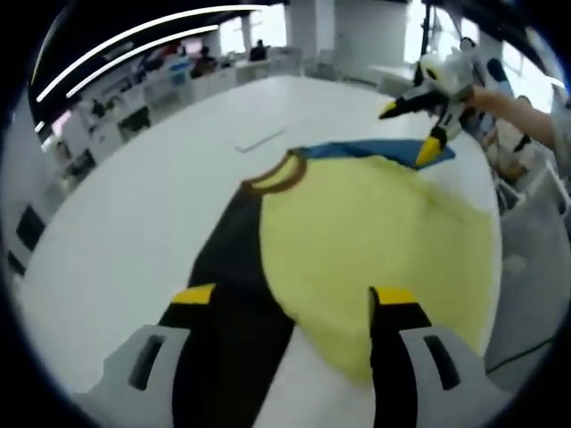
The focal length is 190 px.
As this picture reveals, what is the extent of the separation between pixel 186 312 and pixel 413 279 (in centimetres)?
24.0

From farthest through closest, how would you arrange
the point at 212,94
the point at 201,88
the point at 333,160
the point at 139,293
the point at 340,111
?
the point at 212,94
the point at 201,88
the point at 340,111
the point at 333,160
the point at 139,293

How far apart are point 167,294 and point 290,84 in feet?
3.160

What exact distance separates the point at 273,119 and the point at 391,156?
13.23 inches

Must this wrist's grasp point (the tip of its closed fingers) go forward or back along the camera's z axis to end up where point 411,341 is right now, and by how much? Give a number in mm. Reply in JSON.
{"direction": "back", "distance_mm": 75}

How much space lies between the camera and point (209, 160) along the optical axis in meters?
0.379

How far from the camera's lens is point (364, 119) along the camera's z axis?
0.493 m

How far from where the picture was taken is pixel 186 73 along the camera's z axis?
3.525 ft

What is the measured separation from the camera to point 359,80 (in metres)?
3.861

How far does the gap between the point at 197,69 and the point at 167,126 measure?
68.97 inches

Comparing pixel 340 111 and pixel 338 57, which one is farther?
pixel 338 57

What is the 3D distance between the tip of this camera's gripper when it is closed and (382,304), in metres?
0.065

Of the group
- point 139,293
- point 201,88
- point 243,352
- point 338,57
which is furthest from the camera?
point 338,57

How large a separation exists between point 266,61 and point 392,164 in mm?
2444

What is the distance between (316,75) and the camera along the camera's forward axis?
2.821 metres

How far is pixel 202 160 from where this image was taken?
38.0 centimetres

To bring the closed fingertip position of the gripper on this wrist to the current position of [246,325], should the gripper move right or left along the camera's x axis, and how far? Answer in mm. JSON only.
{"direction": "left", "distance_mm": 46}

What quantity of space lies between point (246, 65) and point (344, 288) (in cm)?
263.9

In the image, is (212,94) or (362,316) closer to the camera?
(362,316)

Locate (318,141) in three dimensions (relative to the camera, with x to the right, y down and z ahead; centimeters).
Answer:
(5.8, -15.0, 40.3)

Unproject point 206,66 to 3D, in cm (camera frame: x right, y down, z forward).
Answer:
(-102.3, -169.8, 161.6)

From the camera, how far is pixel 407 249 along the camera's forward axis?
0.723ft

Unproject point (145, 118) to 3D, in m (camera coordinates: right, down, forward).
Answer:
(-1.629, -1.007, 1.458)

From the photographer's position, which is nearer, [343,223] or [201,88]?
[343,223]

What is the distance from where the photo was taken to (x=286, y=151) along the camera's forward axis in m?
0.371

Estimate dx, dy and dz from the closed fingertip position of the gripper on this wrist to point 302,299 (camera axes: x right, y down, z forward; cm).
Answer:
(1.4, 4.5, 6.0)

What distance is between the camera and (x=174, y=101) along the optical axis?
1.264 meters
